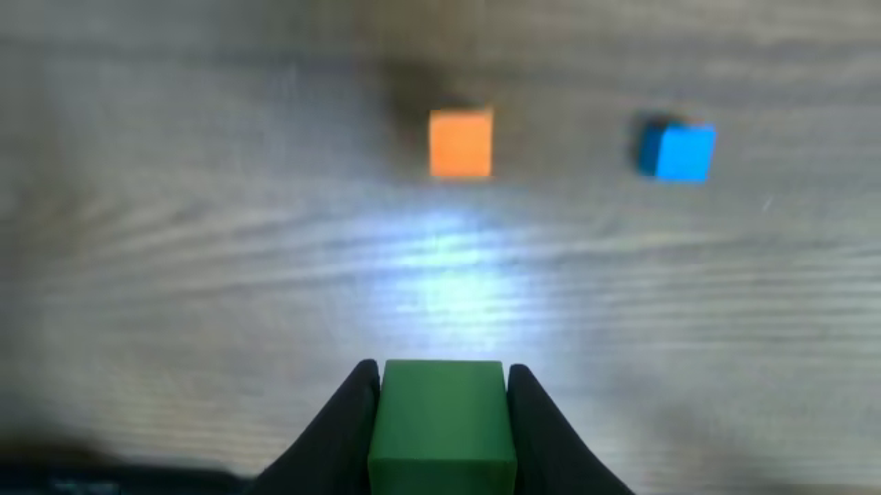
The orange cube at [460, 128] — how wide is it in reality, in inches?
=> about 1 in
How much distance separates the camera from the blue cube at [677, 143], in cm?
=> about 24 cm
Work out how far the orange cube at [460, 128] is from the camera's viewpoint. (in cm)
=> about 21 cm
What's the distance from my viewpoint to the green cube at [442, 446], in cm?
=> about 8 cm
